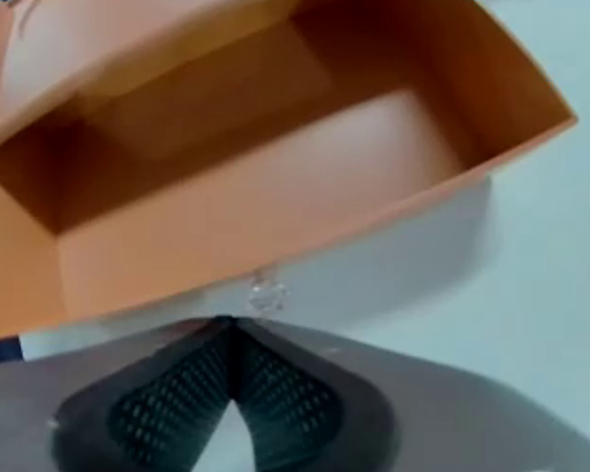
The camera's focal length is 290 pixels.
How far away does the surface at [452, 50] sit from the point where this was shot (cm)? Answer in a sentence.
Along the camera's viewing axis, the surface at [452, 50] is 11.0 centimeters out.
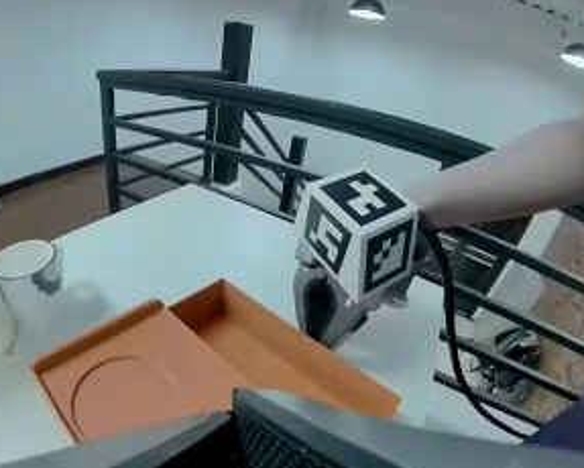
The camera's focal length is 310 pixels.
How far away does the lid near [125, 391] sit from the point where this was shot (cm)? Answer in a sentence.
Along the camera's viewing axis, the lid near [125, 391] is 19.8 centimeters out.
